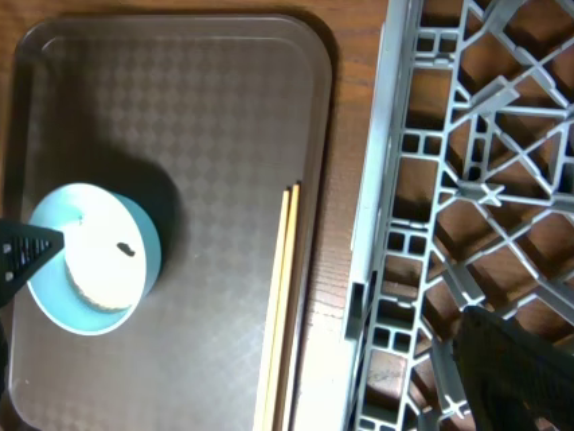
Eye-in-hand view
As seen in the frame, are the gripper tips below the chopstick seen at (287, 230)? Yes.
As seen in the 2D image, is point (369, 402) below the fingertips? Yes.
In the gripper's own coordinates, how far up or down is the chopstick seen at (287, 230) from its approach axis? It's 0.097 m down.
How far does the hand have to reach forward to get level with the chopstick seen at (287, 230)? 0.217 m in the pointing direction.
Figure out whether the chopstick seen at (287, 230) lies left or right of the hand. Hmm, right.
